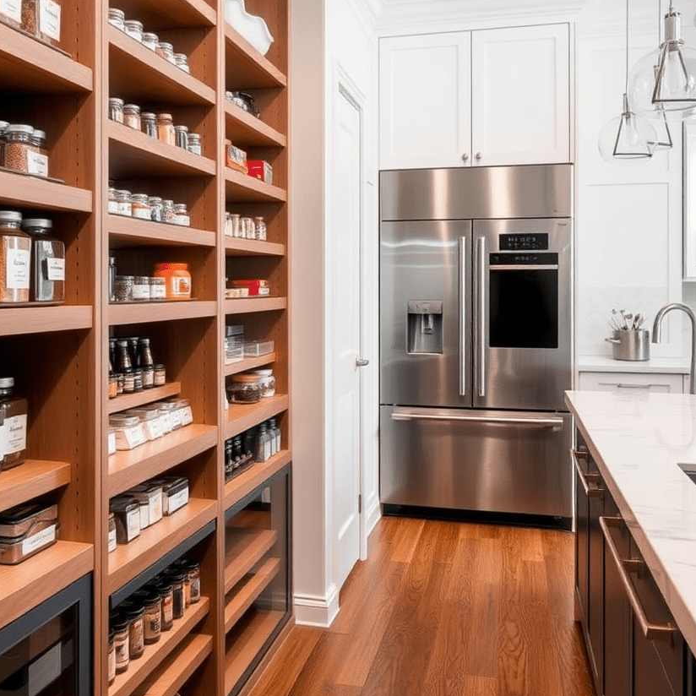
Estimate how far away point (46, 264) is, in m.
1.60
